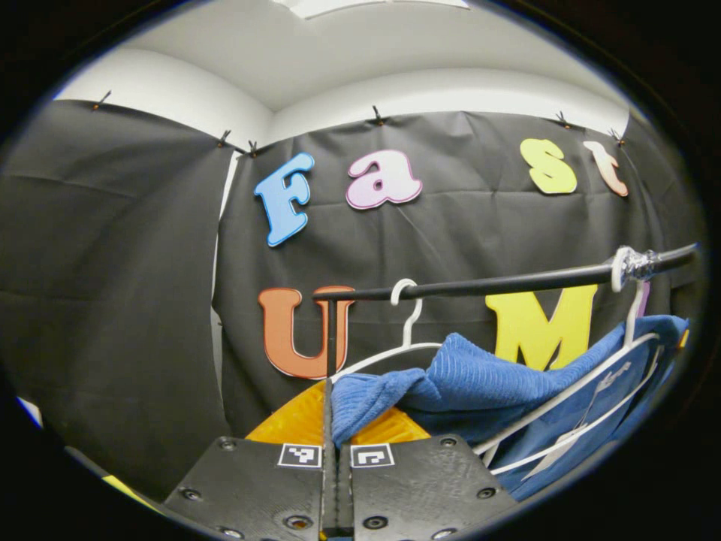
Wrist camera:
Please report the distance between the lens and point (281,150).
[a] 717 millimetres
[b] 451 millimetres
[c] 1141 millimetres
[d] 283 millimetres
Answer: a
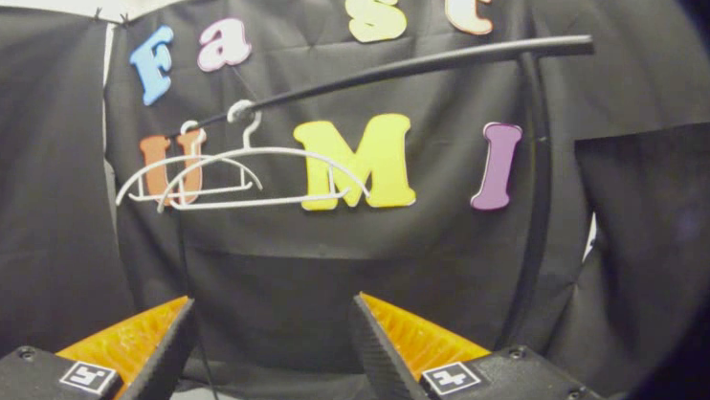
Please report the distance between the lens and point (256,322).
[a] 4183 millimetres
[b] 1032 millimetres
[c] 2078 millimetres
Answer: b
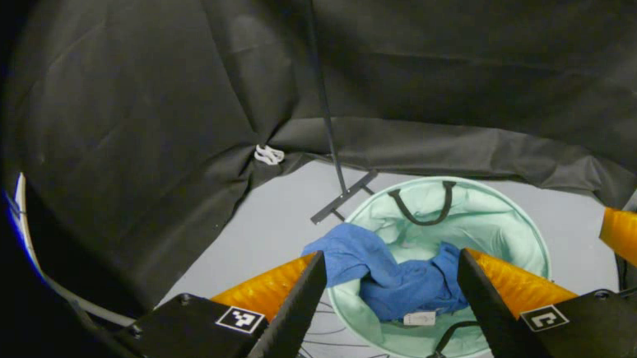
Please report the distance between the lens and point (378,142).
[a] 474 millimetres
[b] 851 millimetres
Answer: b
